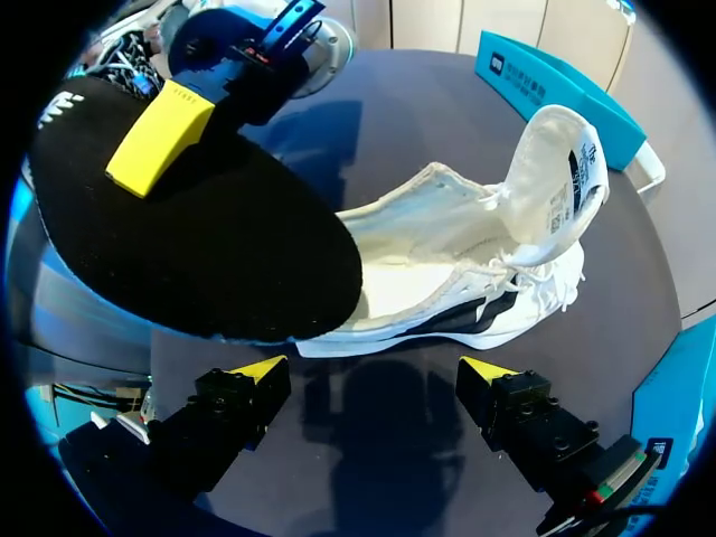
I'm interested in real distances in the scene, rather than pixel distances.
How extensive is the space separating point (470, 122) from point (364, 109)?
17.8cm

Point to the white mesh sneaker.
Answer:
[449, 257]

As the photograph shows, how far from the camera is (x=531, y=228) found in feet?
0.390

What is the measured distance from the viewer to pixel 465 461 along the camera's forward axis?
0.149 m

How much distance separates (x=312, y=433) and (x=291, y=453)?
0.033 m

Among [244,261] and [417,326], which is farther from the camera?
[417,326]

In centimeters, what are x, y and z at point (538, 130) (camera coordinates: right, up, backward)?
(8.2, 7.2, -7.9)

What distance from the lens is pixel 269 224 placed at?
78mm

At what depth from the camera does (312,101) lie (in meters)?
0.353

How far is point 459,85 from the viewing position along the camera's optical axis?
0.366 metres

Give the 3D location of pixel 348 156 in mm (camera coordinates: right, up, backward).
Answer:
(-33, 155, -279)

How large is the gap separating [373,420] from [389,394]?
27mm

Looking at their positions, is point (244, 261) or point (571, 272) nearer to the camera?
point (244, 261)

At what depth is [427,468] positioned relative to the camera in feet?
0.492

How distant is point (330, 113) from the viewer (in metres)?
0.326

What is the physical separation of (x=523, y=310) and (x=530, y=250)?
7.8 cm

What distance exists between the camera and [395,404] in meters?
0.175

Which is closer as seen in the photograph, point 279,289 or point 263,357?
point 279,289
